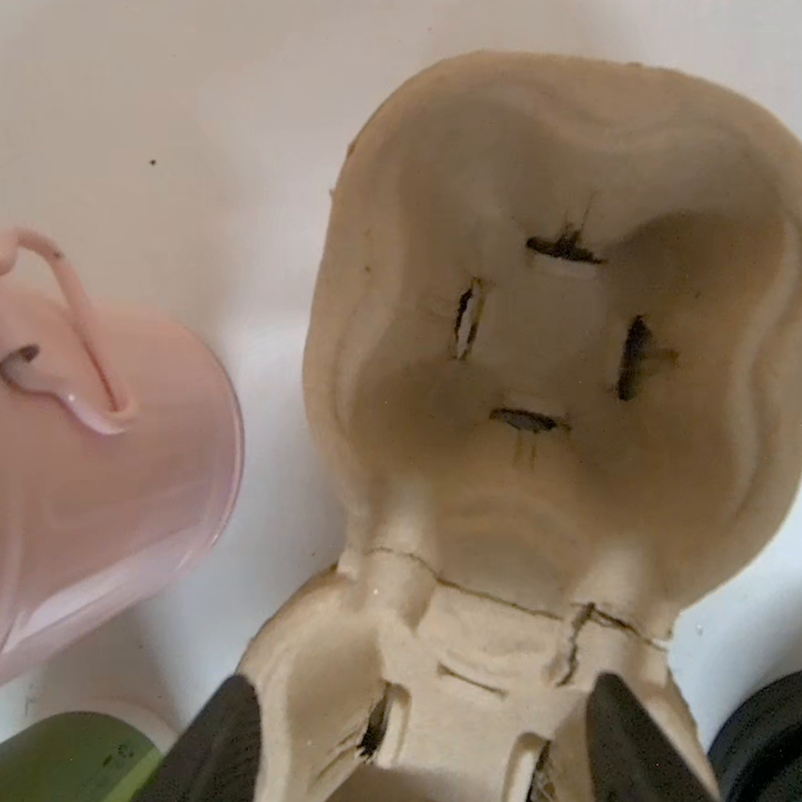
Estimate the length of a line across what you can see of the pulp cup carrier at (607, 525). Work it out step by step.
Real span ~ 8.9 cm
Edge pixels: (332, 472), (756, 555)
Span in pixels = sqrt((756 - 332)**2 + (555 - 472)**2) = 432 px
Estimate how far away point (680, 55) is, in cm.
19.8
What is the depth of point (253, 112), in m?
0.207
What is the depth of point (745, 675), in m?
0.184
